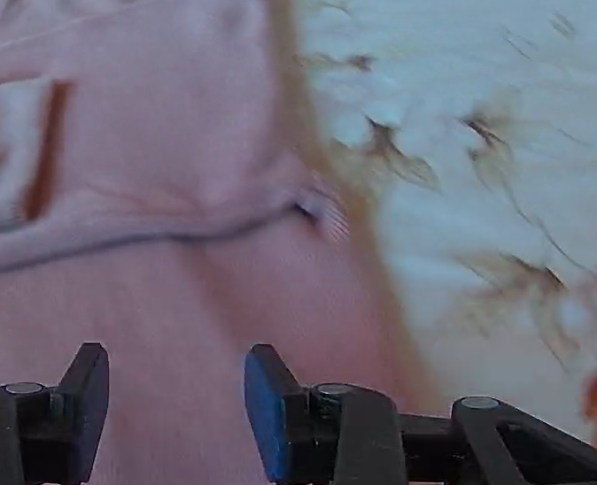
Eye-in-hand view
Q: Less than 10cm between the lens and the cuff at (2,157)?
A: no
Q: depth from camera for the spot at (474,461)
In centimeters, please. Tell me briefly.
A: Roughly 8.1cm from the viewpoint.
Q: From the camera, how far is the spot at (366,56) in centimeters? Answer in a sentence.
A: It's about 31.5cm away.
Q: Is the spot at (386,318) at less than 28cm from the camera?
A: yes
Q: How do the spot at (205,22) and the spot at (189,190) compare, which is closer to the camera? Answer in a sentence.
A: I'd say the spot at (189,190).
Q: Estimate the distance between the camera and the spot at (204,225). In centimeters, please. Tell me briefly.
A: Depth: 24.0cm.
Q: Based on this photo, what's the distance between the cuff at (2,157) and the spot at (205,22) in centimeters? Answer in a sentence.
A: My estimate is 13.2cm.
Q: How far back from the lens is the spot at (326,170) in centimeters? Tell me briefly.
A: Roughly 26.4cm from the viewpoint.
